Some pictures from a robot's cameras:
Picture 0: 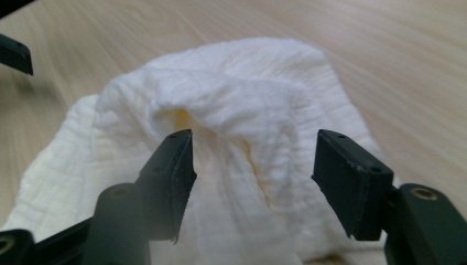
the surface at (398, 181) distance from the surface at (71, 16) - 36 centimetres.
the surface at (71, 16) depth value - 28 centimetres.
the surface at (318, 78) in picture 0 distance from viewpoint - 16 centimetres.
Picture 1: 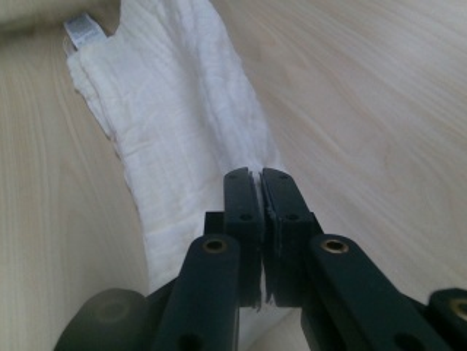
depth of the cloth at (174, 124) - 22 centimetres.
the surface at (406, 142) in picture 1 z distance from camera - 19 centimetres.
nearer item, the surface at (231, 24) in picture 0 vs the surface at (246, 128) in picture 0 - The surface at (246, 128) in picture 0.
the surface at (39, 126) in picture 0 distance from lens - 20 centimetres.
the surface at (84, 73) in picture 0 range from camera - 22 centimetres.
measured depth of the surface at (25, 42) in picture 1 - 33 centimetres.
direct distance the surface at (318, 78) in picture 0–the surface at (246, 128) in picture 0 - 8 centimetres.
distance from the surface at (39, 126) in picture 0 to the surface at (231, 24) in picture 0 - 18 centimetres.
